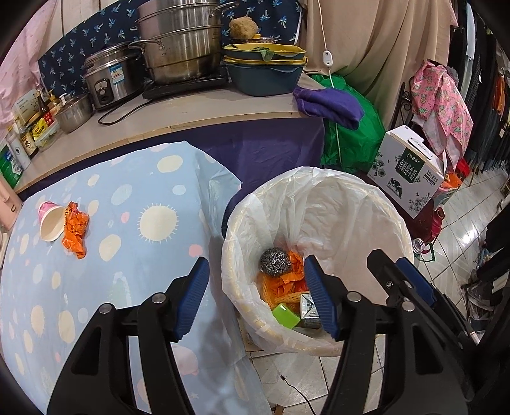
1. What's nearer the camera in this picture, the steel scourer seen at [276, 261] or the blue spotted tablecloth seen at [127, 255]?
The blue spotted tablecloth.
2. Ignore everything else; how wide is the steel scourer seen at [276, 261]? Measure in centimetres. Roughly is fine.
About 6 centimetres.
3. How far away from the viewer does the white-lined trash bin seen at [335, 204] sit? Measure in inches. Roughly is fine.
About 12 inches.
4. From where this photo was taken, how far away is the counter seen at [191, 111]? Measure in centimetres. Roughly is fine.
About 42 centimetres.
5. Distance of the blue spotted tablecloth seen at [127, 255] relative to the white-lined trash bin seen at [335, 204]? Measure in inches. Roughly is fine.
About 13 inches.
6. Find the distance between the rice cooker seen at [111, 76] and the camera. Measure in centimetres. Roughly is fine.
About 44 centimetres.
